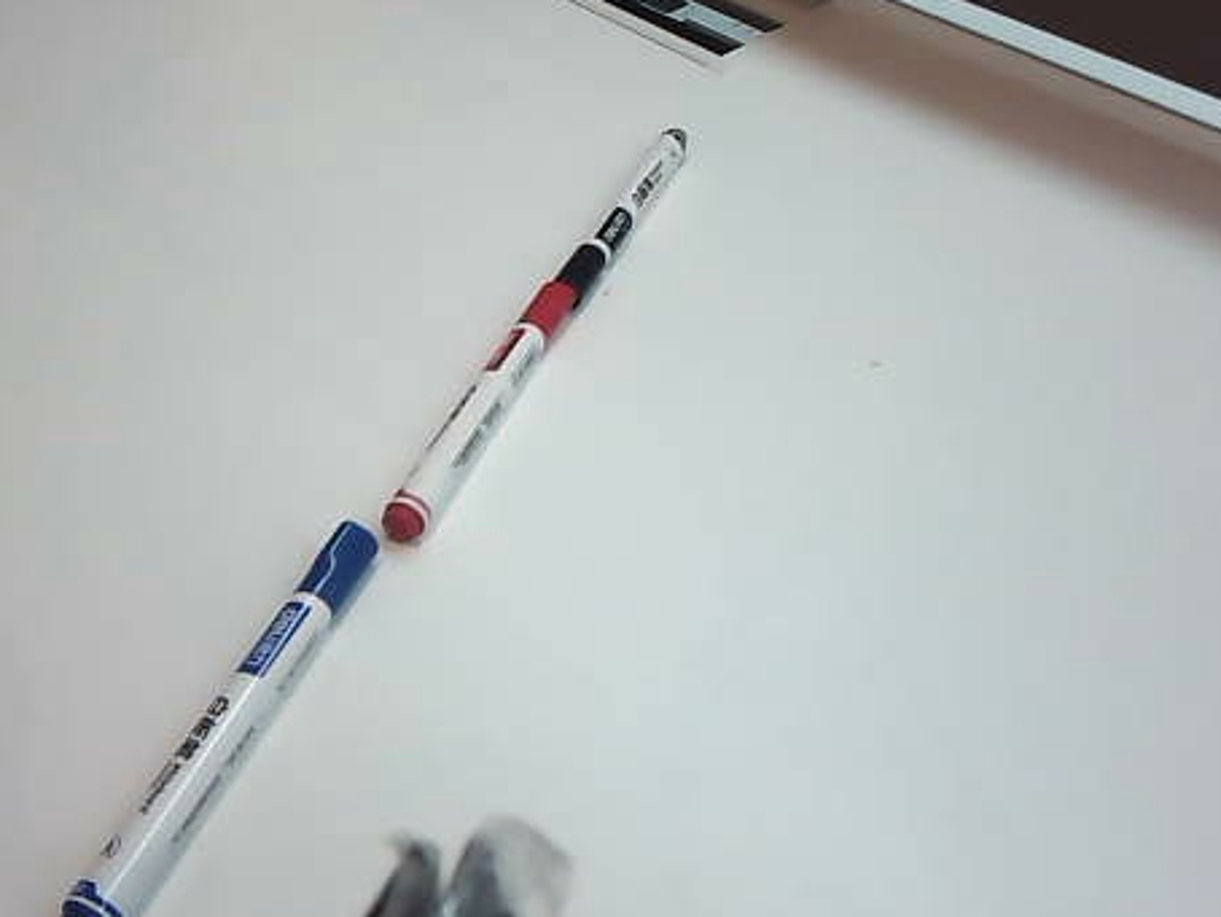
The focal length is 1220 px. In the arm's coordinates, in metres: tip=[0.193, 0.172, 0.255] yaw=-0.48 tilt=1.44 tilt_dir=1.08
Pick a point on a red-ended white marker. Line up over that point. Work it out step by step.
Red-ended white marker: pixel (423, 501)
Spot straight below the gripper: below the picture
Error right in the picture ≈ -0.029 m
Error up in the picture ≈ 0.246 m
Picture right, in the arm's axes = (cos(yaw), sin(yaw)) = (cos(-0.48), sin(-0.48)) = (0.887, -0.462)
Picture up, in the arm's axes = (-sin(yaw), cos(yaw)) = (0.462, 0.887)
Move = error right × picture right + error up × picture up = -0.029 × (0.887, -0.462) + 0.246 × (0.462, 0.887) = (0.088, 0.232) m
Target = tip + move = (0.193, 0.172) + (0.088, 0.232) = (0.281, 0.404) m
Length of the move = √(0.088² + 0.232²) = 0.248 m
Lined up to begin with (within 0.02 m)? 0.248 ≥ 0.02, so no
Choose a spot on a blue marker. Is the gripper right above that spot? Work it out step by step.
Blue marker: pixel (106, 904)
Spot straight below the gripper: below the picture
Error right in the picture ≈ -0.093 m
Error up in the picture ≈ 0.105 m
Picture right, in the arm's axes = (cos(yaw), sin(yaw)) = (cos(-0.48), sin(-0.48)) = (0.887, -0.462)
Picture up, in the arm's axes = (-sin(yaw), cos(yaw)) = (0.462, 0.887)
Move = error right × picture right + error up × picture up = -0.093 × (0.887, -0.462) + 0.105 × (0.462, 0.887) = (-0.034, 0.136) m
Target = tip + move = (0.193, 0.172) + (-0.034, 0.136) = (0.159, 0.308) m
Length of the move = √((-0.034)² + 0.136²) = 0.140 m
Lined up (within 0.02 m)? 0.140 ≥ 0.02, so no
